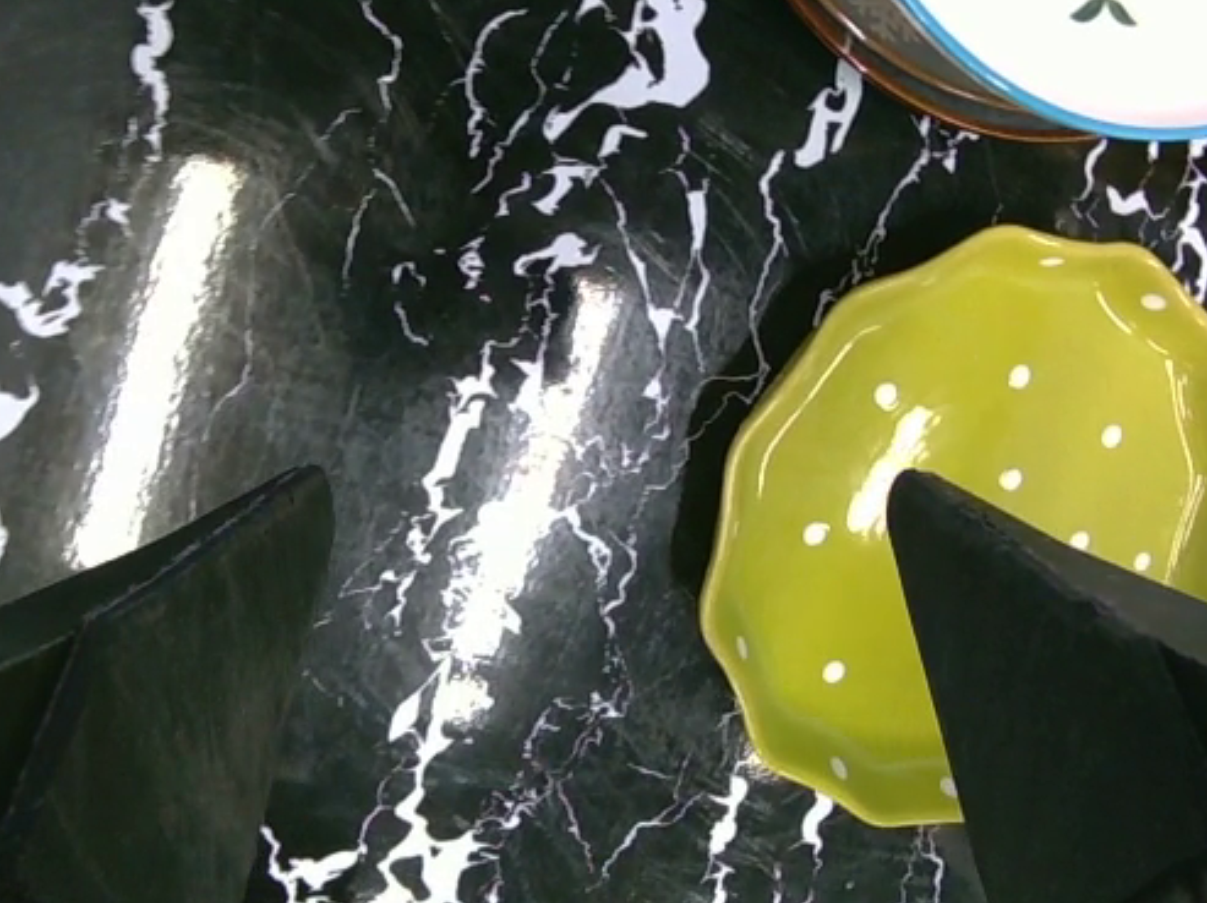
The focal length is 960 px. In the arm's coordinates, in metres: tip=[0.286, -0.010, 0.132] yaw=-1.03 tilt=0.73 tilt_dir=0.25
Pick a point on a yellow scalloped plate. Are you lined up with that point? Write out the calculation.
Yellow scalloped plate: at (1044, 370)
Spot straight below the gripper: (510, 366)
Offset right in the picture ≈ 0.167 m
Offset up in the picture ≈ -0.004 m
Picture right, in the arm's axes = (cos(yaw), sin(yaw)) = (cos(-1.03), sin(-1.03)) = (0.515, -0.857)
Picture up, in the arm's axes = (-sin(yaw), cos(yaw)) = (0.857, 0.515)
Move = offset right × picture right + offset up × picture up = 0.167 × (0.515, -0.857) + (-0.004) × (0.857, 0.515) = (0.083, -0.145) m
New position = tip + move = (0.286, -0.010) + (0.083, -0.145) = (0.369, -0.155) m
Length of the move = √(0.083² + (-0.145)²) = 0.167 m
Lined up (within 0.02 m)? 0.167 ≥ 0.02, so no
